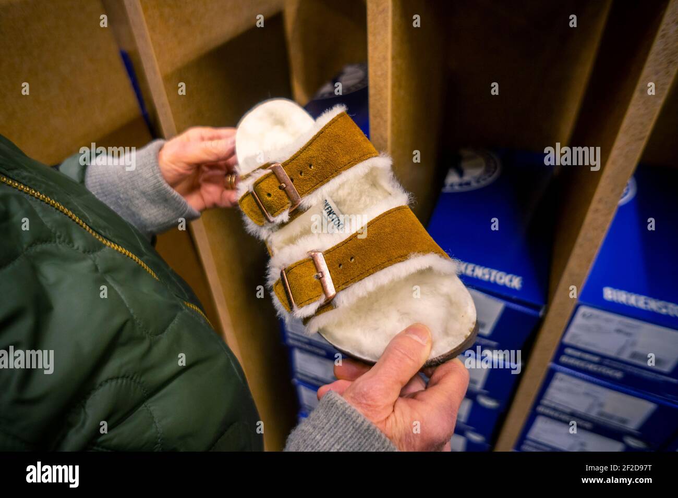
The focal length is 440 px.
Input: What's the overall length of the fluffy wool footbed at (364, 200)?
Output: about 24.9 centimeters
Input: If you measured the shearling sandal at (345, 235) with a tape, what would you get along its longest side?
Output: about 24.6 centimeters
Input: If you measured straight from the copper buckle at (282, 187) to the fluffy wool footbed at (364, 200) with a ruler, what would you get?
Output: about 7.2 centimeters
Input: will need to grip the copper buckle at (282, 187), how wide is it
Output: about 3.7 centimeters
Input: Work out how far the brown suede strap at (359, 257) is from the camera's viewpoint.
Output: about 32.9 centimeters
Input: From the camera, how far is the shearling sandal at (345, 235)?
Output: about 33.9 centimeters
